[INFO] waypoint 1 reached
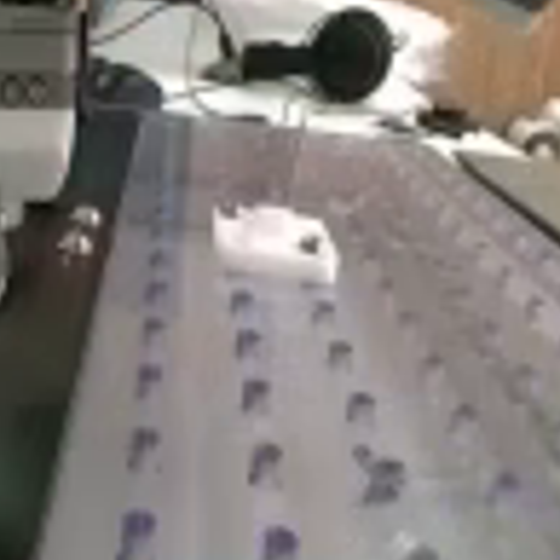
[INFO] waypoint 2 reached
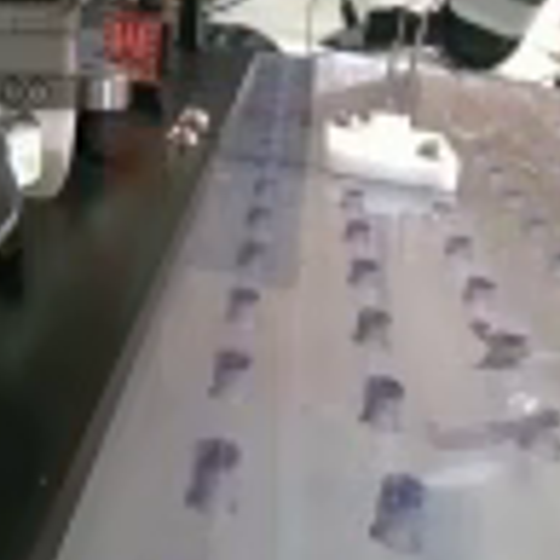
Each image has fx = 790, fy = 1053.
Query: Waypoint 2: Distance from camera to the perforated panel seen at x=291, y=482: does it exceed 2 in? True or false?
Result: True.
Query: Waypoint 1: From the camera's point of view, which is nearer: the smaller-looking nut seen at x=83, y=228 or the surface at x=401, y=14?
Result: It looks like the smaller-looking nut seen at x=83, y=228 is nearer.
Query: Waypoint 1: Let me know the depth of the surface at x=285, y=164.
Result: Its depth is about 14.5 in.
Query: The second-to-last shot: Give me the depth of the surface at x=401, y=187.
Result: Depth: 14.3 in.
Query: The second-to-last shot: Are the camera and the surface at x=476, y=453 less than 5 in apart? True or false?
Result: False.
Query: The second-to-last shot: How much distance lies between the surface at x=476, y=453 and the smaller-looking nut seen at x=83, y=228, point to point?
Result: The distance is about 4.8 in.
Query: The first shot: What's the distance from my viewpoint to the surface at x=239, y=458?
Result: It's about 6.2 in away.
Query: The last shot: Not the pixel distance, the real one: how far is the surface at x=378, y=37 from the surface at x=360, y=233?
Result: Somewhere around 35.0 in.
